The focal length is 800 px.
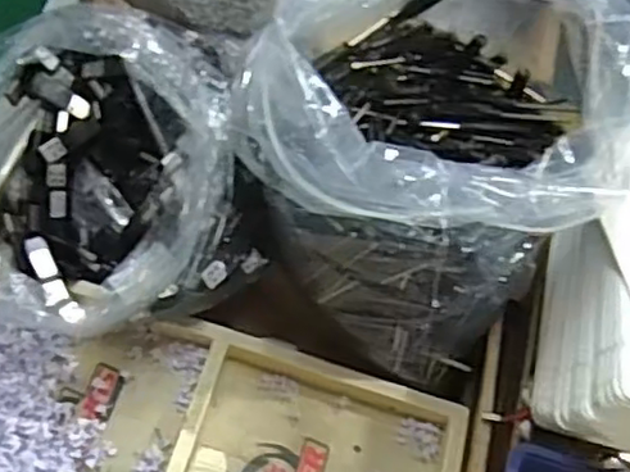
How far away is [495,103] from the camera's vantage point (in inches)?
21.37

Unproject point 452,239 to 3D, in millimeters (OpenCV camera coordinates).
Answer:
(70, 2, 419)

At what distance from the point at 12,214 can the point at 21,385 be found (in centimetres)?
11.4

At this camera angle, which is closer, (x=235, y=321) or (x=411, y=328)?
(x=411, y=328)

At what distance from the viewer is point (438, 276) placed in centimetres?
44.4

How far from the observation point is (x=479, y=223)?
0.417 m

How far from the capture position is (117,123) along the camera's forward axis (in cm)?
55.0

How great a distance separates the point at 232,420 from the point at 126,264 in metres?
0.118

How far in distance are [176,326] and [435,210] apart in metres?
0.195

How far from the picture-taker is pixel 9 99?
52.2cm

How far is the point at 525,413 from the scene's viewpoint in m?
0.493

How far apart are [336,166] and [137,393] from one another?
0.210 metres

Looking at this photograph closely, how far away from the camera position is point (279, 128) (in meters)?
0.404

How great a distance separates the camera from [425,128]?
0.527 m

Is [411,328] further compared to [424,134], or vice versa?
[424,134]

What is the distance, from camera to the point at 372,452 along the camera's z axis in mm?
508

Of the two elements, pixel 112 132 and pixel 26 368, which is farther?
pixel 112 132

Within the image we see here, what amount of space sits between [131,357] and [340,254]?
158 millimetres

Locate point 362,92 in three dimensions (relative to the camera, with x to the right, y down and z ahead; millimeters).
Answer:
(31, -94, 533)

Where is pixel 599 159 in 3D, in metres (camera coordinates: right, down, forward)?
(0.151, -0.041, 0.444)

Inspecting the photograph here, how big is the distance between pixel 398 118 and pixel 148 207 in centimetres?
17.1
